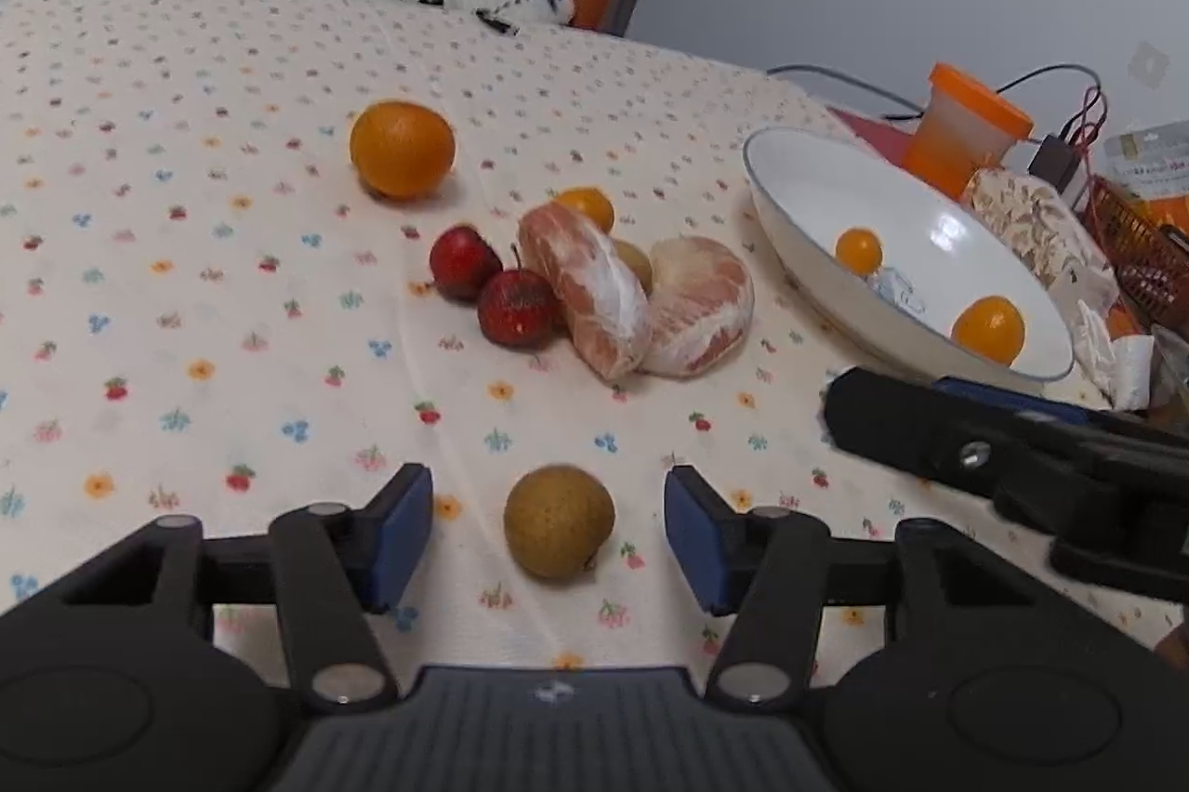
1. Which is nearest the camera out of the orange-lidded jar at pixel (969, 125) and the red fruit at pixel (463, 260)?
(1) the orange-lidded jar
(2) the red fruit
(2) the red fruit
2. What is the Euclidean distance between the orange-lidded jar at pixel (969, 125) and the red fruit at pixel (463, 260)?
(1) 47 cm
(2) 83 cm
(1) 47 cm
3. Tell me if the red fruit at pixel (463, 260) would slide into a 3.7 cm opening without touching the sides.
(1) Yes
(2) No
(1) Yes
